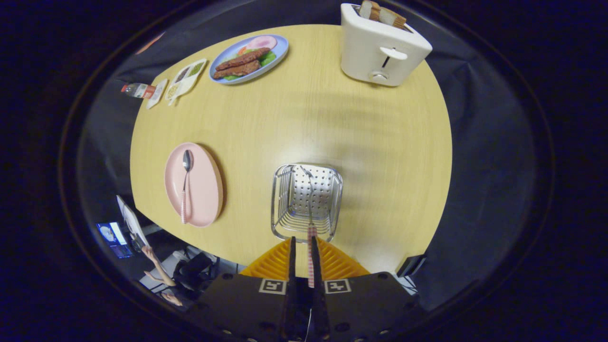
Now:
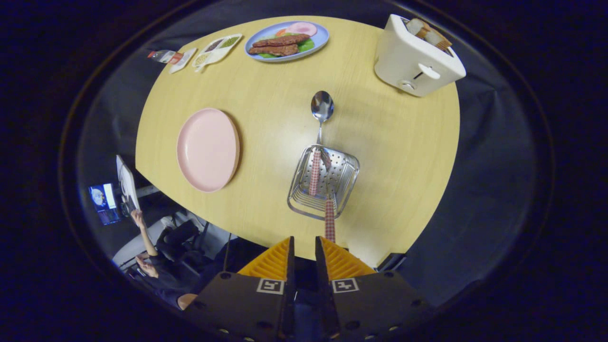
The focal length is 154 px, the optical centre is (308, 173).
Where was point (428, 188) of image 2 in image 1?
[431, 183]
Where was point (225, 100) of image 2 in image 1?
[201, 132]
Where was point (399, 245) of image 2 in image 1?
[415, 247]
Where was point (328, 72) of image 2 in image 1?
[295, 83]
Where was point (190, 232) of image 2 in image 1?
[204, 263]
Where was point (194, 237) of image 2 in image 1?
[209, 268]
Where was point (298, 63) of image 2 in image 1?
[263, 80]
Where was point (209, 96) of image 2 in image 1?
[186, 129]
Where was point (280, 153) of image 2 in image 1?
[263, 178]
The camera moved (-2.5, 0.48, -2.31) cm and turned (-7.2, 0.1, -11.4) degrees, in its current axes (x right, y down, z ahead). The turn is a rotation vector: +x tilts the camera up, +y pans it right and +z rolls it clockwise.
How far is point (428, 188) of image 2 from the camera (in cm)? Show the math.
Match in image 1: (431, 183)
Lens distortion: too large to triangulate
Depth by eye: about 27.8 cm
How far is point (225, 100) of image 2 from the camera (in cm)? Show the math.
Match in image 1: (201, 132)
Lens distortion: too large to triangulate
Depth by eye: about 28.3 cm
